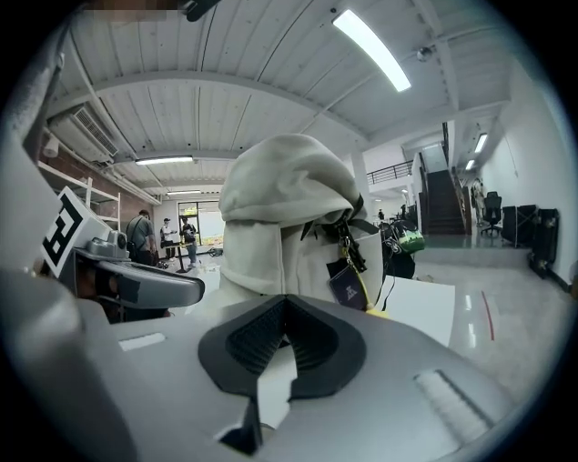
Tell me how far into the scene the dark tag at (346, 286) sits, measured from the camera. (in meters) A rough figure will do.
0.19 m
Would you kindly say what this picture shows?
It shows a gripper's wide-angle view of a pale fabric item in a workshop-like indoor space, with people and a staircase in the background.
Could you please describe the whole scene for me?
A fisheye view from a gripper shows a pale fabric item with a dark tag just beyond black gripper fingers. Behind it is a large indoor space with a white ceiling, strip lights and a glossy pale floor. A few people stand in the background on the left, and a staircase rises on the right.
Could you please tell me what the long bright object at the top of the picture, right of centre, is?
It is a ceiling strip light that is switched on.
